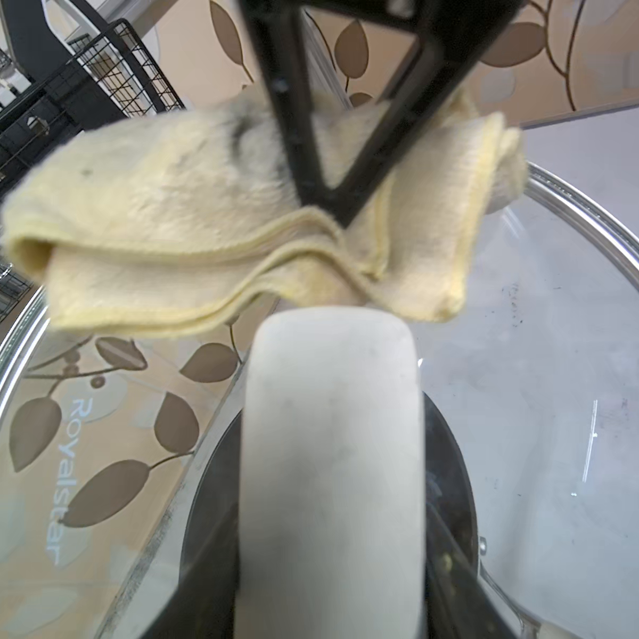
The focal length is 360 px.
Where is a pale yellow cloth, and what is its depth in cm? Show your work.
Location: (156, 222)
Edge pixels: (3, 224), (518, 195)
Size in pixels = sqrt((518 - 3)**2 + (224 - 195)**2) = 516 px
Actual size ~ 16.8 cm
Distance = focal length * actual size / size in pixels = 360 * 16.8 / 516 = 11.7 cm
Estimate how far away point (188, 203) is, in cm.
11.3
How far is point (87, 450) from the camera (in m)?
0.491
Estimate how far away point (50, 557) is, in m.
0.471
